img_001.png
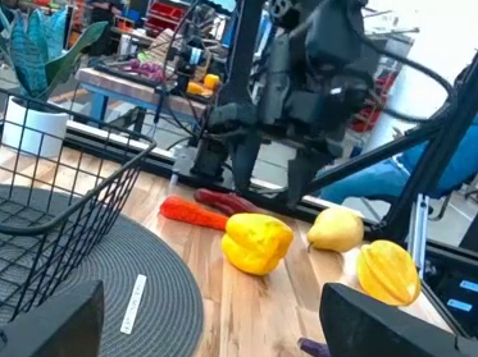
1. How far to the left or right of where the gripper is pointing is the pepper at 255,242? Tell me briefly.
From here, 7.4 centimetres right.
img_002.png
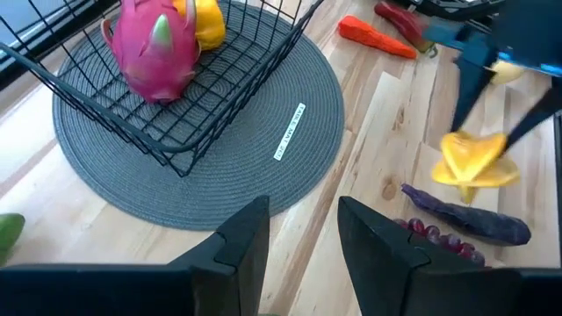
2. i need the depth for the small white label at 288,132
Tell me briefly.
Somewhere near 37.4 centimetres.
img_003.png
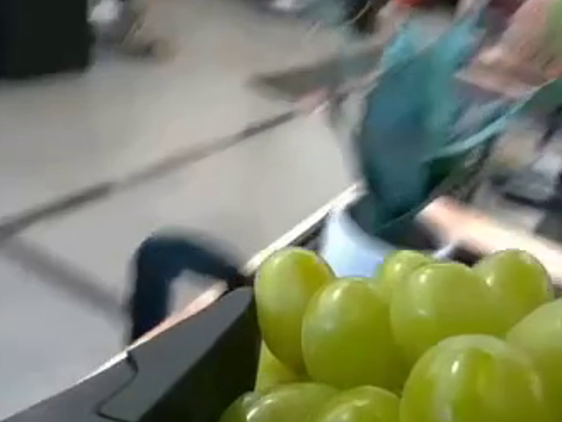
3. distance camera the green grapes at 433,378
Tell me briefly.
The green grapes at 433,378 sits about 7.0 centimetres away.
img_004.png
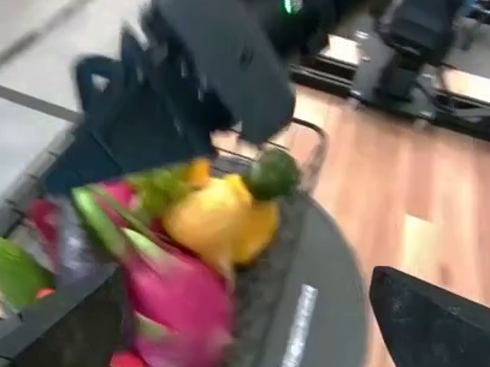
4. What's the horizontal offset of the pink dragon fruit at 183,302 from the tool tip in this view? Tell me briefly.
Close to 3.8 centimetres left.
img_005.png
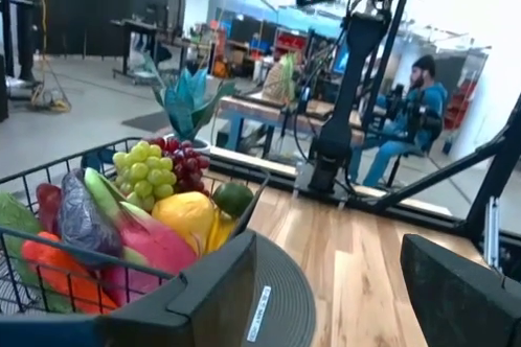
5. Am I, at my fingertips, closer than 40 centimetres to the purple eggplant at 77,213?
yes
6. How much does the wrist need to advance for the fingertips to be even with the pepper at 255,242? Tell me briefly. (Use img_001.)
Looks like 36.1 centimetres.
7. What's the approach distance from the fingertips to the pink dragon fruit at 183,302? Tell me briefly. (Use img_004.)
Around 15.0 centimetres forward.
